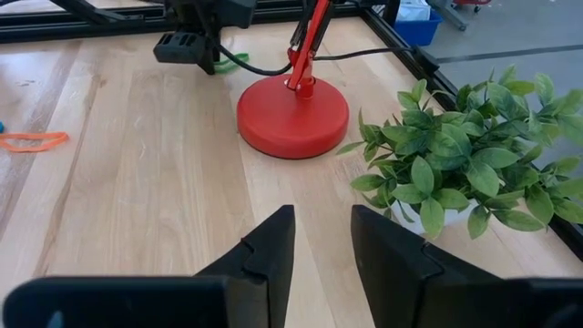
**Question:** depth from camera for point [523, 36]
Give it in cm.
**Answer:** 236.2

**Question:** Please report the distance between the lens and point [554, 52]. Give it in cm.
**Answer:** 221.8

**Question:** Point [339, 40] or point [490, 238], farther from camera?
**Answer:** point [339, 40]

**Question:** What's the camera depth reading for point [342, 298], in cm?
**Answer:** 25.2

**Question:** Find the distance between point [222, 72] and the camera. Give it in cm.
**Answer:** 46.3

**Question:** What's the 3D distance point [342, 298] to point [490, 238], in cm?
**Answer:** 16.7

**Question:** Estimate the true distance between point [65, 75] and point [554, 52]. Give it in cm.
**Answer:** 301.6

